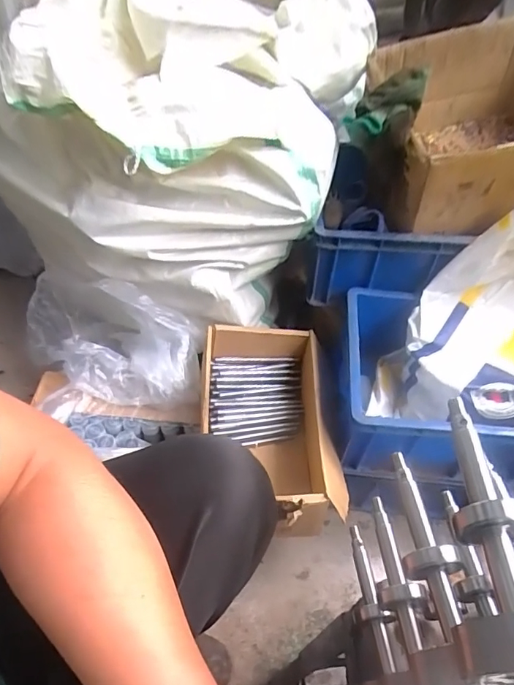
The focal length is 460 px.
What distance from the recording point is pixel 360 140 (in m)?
0.81

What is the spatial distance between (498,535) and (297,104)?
72.1cm

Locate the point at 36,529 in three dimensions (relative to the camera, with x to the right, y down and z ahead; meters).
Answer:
(-0.142, 0.121, 0.268)

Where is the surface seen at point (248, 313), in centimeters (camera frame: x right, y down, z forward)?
(-1.8, -3.1, 92.1)

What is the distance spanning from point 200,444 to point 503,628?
0.903ft

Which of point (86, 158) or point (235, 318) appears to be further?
point (235, 318)

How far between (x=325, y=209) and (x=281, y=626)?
0.70 m

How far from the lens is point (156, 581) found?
27.6 cm

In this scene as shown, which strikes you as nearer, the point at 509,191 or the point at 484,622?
the point at 484,622

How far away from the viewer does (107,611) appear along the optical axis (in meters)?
0.25

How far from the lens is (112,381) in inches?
33.95

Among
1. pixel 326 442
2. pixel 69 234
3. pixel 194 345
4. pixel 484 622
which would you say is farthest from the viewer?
pixel 194 345

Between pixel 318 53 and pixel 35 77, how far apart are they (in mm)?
397

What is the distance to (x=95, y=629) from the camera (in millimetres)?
244

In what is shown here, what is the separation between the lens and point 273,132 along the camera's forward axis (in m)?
0.77

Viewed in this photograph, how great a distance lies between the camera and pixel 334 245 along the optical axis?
2.707ft

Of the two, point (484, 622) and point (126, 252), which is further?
point (126, 252)

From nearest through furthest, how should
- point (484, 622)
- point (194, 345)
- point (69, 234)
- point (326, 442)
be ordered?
point (484, 622)
point (326, 442)
point (69, 234)
point (194, 345)

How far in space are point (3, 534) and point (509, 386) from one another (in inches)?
28.44

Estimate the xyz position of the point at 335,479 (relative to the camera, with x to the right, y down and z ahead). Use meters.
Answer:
(0.119, 0.218, 0.685)

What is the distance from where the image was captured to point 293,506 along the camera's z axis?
2.045 feet

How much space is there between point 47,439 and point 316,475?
1.422ft

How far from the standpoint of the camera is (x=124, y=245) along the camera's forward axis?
30.80 inches
